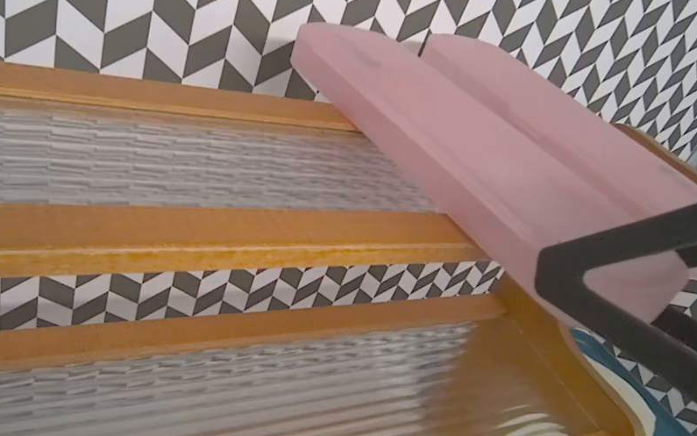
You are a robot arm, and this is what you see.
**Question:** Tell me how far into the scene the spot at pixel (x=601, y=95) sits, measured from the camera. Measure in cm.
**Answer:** 57.9 cm.

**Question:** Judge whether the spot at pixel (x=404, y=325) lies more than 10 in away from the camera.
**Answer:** Yes.

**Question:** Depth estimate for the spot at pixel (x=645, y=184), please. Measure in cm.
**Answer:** 32.3 cm.

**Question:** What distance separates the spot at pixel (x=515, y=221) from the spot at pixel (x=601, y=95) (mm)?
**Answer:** 390 mm.

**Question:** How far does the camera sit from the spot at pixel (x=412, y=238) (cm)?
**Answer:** 22.2 cm.

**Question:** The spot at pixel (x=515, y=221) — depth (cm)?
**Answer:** 23.8 cm.

